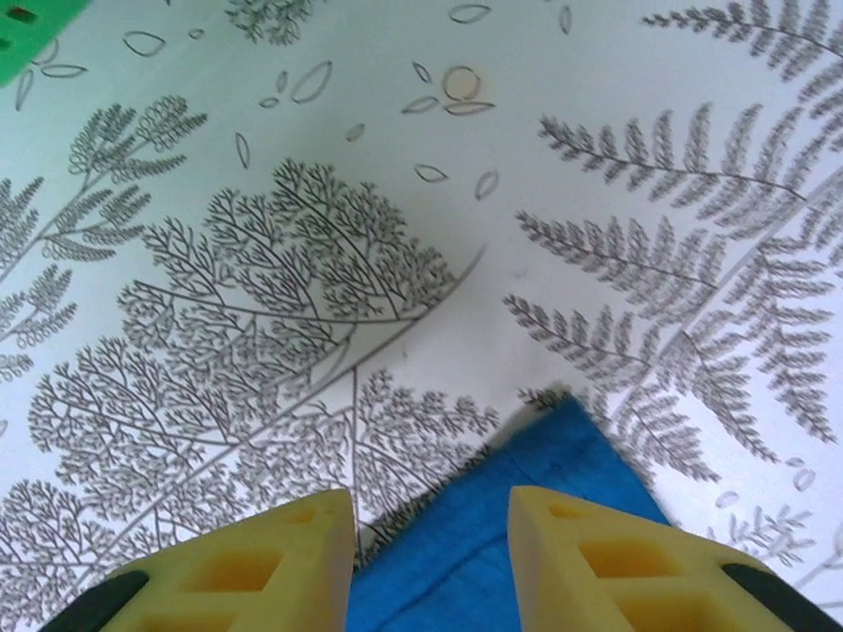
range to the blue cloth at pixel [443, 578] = 0.120 meters.
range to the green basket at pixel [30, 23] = 0.095 meters.
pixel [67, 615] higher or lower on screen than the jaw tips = Lower.
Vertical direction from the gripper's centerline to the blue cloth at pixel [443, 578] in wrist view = Down.
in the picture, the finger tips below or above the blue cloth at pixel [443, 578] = Above.
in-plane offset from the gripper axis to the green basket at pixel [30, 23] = 0.075 meters left / 0.081 meters up.
